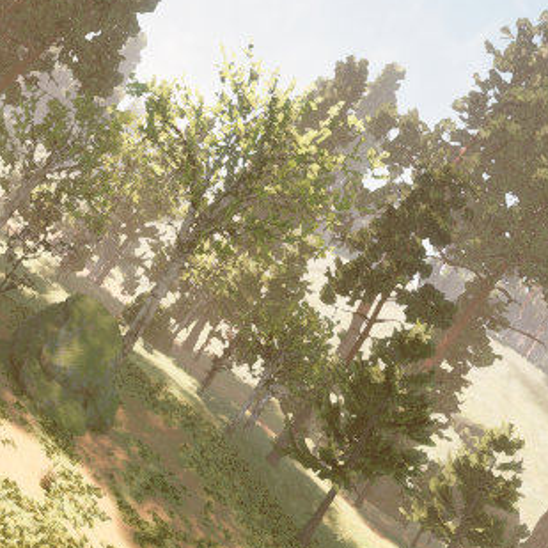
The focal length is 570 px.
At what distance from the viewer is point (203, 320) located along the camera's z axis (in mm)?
65359

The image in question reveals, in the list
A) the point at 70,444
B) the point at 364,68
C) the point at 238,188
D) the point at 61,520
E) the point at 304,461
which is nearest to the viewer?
the point at 61,520

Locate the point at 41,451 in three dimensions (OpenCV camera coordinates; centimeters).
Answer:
(-933, 681, 2340)

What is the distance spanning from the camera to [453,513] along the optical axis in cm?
4121

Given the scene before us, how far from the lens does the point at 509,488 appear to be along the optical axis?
129ft

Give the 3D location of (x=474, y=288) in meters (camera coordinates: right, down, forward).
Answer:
(20.92, 0.81, 63.52)

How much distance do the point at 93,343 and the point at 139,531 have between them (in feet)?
34.4

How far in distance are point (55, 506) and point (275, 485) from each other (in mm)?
20831

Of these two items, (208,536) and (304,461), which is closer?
(208,536)

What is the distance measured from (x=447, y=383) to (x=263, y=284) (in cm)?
2344

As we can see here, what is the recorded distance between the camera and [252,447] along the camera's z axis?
4077 cm

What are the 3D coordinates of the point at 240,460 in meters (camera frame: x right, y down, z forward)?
(-2.34, 11.16, 38.03)

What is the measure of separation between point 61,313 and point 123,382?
624 cm

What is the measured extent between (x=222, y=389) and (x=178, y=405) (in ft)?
68.8

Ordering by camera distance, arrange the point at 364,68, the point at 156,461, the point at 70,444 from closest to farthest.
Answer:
the point at 70,444
the point at 156,461
the point at 364,68

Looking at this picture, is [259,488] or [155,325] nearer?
[259,488]

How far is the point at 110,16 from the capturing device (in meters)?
36.1

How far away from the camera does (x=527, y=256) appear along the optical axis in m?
55.2

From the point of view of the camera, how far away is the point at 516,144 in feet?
194

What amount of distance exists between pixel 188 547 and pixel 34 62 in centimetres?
3503

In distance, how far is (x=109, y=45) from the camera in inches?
1521

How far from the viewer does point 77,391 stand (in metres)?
29.9

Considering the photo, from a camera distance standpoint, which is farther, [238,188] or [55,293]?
[55,293]
